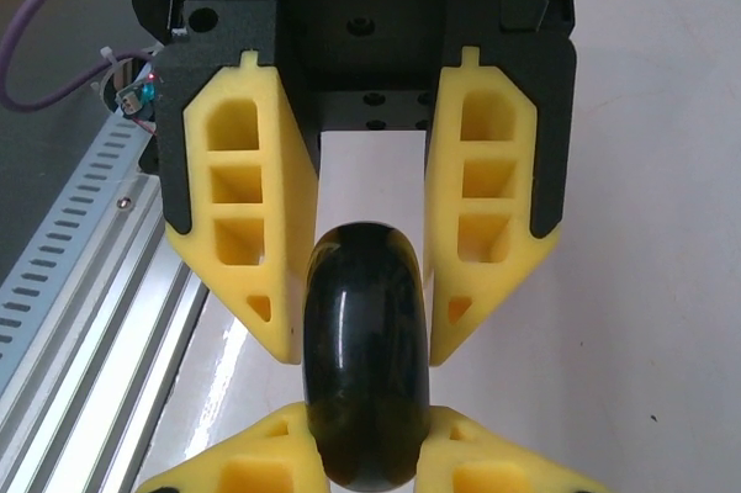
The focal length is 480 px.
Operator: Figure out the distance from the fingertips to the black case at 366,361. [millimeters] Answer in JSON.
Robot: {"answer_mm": 28}
